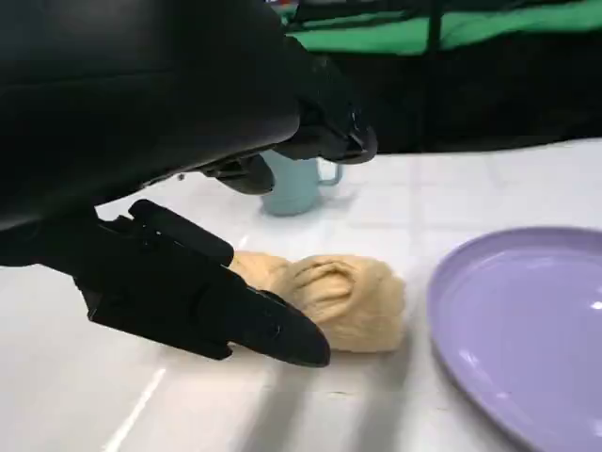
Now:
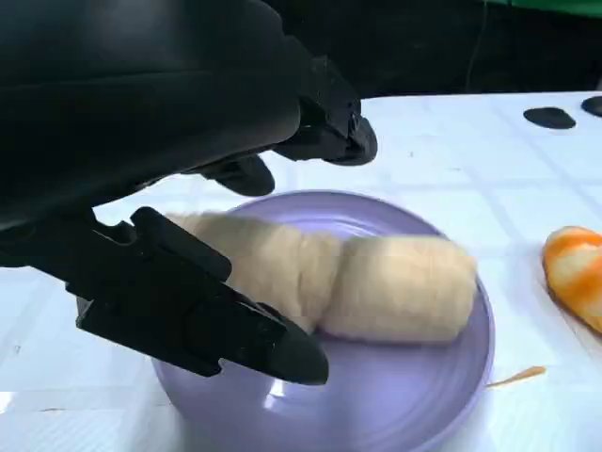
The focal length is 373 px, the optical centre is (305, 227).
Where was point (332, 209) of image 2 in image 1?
[583, 246]
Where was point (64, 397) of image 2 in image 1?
[350, 386]
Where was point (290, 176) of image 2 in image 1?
[514, 212]
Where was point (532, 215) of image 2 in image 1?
out of view
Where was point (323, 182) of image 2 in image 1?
[553, 219]
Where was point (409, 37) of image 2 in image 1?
out of view
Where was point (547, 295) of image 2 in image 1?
out of view
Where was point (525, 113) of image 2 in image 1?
out of view
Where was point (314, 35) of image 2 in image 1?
[498, 78]
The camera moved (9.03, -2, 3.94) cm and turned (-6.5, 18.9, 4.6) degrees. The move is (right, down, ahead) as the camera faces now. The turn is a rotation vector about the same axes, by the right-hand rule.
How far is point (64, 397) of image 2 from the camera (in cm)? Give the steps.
Match in image 1: (350, 386)
Lens distortion: small
With the camera's turn undone = (350, 386) rotated by (6.5, -18.9, -4.6) degrees = (237, 340)
Disparity in x = 237 - 64 = 173 px
Pixels from centre = 237 - 305 = -68 px
Depth = (focal length * move right - pixels from centre * move ahead) / disparity = (373 * 9.03 - (-68) * 3.94) / 173 = (3368.19 - (-267.92)) / 173 = 3636.11 / 173 = 21.0 cm
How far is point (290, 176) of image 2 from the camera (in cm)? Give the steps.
Match in image 1: (514, 212)
Lens distortion: small
With the camera's turn undone = (514, 212) rotated by (6.5, -18.9, -4.6) degrees = (372, 163)
Disparity in x = 372 - 290 = 82 px
Pixels from centre = 372 - 305 = 67 px
Depth = (focal length * move right - pixels from centre * move ahead) / disparity = (373 * 9.03 - 67 * 3.94) / 82 = (3368.19 - 263.98) / 82 = 3104.21 / 82 = 37.9 cm
